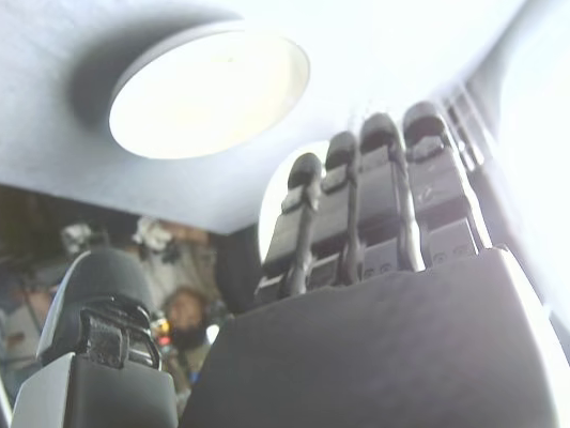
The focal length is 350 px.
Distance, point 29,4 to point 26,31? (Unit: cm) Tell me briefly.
Somewhere around 1.9 cm.
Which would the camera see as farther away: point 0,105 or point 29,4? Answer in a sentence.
Point 0,105 is the more distant one.
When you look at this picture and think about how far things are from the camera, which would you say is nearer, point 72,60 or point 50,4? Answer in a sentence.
Point 50,4 is the nearer one.
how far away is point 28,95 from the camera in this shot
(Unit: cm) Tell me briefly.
Looks like 26.2 cm.
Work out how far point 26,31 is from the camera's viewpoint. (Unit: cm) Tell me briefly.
About 21.8 cm from the camera.
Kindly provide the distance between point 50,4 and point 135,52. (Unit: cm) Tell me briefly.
About 6.2 cm, straight-line.
